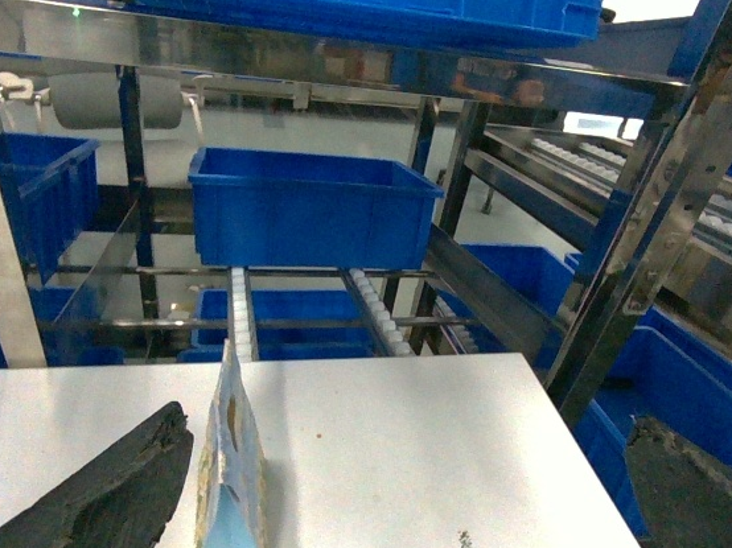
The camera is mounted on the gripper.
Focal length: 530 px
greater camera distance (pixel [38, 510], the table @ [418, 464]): The table @ [418, 464].
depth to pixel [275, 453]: 19.4 inches.
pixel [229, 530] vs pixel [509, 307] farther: Pixel [509, 307].
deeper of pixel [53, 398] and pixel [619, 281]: Pixel [619, 281].
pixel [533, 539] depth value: 17.9 inches.
